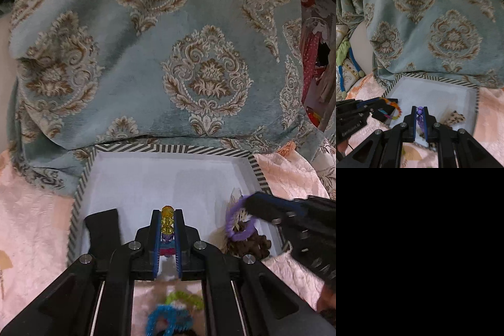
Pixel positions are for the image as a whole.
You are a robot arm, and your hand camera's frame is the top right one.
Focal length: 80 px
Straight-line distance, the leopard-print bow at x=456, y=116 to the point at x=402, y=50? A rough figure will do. 35 cm
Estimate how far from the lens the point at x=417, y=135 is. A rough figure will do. 20 cm
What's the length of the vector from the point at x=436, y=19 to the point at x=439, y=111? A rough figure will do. 33 cm
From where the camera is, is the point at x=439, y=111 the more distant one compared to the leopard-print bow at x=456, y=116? Yes
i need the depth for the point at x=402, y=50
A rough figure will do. 36 cm
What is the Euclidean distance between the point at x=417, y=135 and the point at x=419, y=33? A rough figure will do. 37 cm
